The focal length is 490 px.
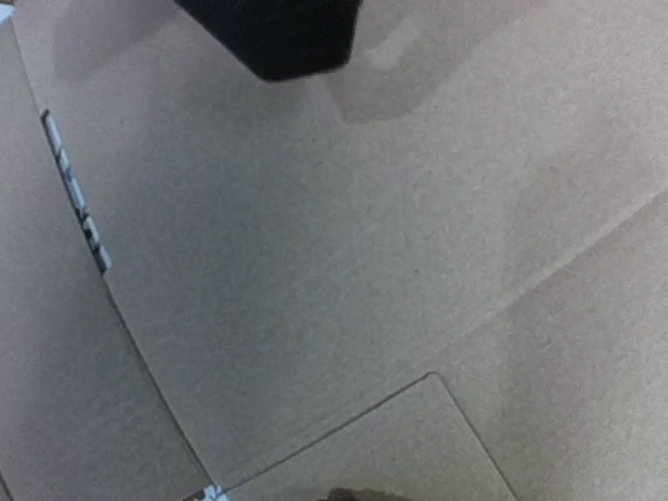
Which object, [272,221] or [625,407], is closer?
[625,407]

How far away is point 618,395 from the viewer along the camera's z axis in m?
0.079

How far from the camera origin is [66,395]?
0.118 m

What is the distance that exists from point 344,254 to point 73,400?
0.086 meters

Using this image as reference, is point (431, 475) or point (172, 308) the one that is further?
point (172, 308)

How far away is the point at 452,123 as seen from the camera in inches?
3.65

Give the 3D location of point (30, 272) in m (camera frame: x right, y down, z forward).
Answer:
(-0.089, 0.006, 0.125)

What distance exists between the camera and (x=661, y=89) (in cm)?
8.0

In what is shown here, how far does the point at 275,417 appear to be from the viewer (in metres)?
0.099

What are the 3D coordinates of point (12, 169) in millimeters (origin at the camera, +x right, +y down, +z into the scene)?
(-102, -27, 131)

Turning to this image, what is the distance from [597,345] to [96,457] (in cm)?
12.5

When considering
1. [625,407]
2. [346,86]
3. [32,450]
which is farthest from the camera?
[32,450]

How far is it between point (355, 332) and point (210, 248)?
0.038 meters

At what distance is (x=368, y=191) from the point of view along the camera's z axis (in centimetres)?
9.7

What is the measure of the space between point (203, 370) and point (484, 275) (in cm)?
6.4

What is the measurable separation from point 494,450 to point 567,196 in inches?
1.98

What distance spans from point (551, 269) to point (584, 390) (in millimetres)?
24

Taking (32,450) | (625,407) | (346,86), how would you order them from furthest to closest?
(32,450) > (346,86) > (625,407)

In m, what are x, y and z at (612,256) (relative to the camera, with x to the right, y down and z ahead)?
(0.052, 0.001, 0.081)

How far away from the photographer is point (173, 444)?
106mm

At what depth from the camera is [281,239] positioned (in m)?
0.102

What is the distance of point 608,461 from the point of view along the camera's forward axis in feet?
0.254

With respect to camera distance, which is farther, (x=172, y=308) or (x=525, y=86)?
(x=172, y=308)
